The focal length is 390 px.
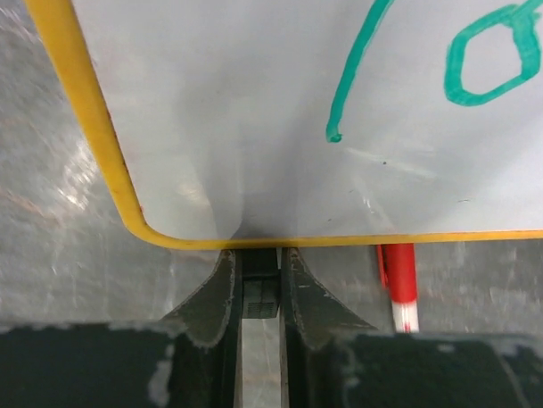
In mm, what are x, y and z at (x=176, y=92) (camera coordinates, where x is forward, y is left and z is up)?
(79, 19, 23)

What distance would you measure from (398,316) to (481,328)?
0.049m

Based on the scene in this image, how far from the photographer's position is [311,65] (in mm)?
76

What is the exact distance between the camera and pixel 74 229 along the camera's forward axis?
5.64 inches

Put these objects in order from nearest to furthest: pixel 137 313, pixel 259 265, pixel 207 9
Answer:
pixel 207 9 → pixel 259 265 → pixel 137 313

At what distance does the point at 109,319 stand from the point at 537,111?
155mm

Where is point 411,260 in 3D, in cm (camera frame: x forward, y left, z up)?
(15.6, -5.7, -2.3)

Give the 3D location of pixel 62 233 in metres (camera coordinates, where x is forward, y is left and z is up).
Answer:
(0.143, 0.078, -0.011)

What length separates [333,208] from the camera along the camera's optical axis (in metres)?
0.115

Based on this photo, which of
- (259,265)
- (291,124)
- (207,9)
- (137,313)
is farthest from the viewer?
(137,313)

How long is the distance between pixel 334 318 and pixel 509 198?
75mm

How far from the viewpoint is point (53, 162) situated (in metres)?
0.138

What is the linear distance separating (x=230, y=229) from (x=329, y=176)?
0.037 metres

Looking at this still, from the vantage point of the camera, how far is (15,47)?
0.129 metres

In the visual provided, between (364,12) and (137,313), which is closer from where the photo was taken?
(364,12)

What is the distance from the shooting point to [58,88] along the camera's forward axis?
134 millimetres

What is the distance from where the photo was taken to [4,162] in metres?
0.135

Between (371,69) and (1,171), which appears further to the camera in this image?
(1,171)

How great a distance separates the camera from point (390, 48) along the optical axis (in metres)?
0.073

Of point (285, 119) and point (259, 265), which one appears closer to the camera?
point (285, 119)

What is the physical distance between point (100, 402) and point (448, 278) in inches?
6.64

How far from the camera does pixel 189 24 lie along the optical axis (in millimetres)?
68
